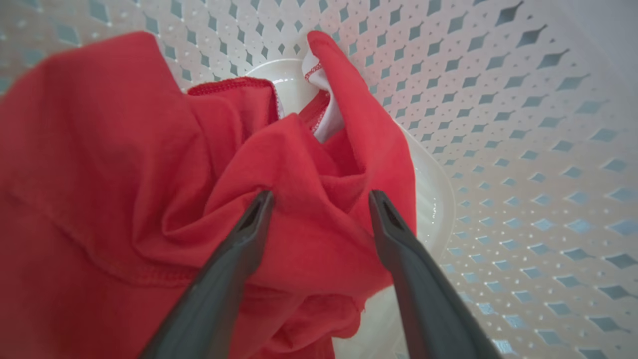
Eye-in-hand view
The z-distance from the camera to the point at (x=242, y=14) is 120 millimetres.
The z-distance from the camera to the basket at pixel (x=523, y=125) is 115 millimetres.
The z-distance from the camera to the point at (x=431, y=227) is 171 millimetres.
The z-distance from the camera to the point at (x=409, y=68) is 132 millimetres.
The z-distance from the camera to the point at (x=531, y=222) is 118 millimetres.
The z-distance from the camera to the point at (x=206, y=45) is 117 millimetres.
